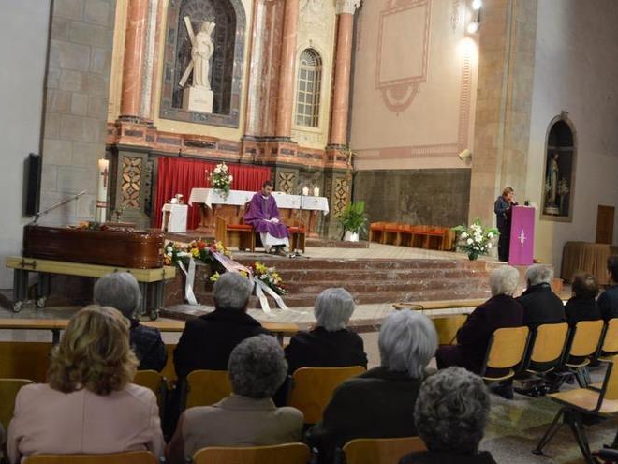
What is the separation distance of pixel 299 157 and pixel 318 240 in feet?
9.90

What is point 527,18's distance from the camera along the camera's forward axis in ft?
46.9

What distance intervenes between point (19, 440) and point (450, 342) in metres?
4.14

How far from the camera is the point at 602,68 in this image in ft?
53.3

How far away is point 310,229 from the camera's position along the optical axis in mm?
15456

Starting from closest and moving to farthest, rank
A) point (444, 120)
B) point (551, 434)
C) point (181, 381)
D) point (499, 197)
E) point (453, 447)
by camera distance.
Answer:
point (453, 447) < point (181, 381) < point (551, 434) < point (499, 197) < point (444, 120)

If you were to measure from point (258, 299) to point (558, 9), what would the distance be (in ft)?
35.0

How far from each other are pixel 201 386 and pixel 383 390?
99 centimetres

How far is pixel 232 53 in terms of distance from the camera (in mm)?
16583

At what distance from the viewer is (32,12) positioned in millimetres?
8629

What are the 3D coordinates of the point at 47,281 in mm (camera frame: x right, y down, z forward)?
(-3032, 576, 8121)

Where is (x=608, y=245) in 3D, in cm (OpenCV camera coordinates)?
(675, 30, 1517)

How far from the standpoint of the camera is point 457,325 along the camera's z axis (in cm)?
586

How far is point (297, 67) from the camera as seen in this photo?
17224mm

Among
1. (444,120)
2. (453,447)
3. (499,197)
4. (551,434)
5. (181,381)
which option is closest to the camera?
(453,447)

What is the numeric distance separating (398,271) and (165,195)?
6.17 meters

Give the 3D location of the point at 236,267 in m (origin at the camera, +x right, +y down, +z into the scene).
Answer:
(-0.92, 0.45, 8.78)

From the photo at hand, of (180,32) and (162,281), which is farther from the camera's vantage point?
(180,32)

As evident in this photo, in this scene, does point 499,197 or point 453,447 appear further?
point 499,197

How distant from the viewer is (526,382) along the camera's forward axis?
20.1 feet

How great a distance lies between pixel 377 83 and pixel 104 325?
1569 cm

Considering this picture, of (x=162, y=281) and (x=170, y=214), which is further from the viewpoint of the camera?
(x=170, y=214)

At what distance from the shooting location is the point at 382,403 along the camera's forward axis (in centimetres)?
269
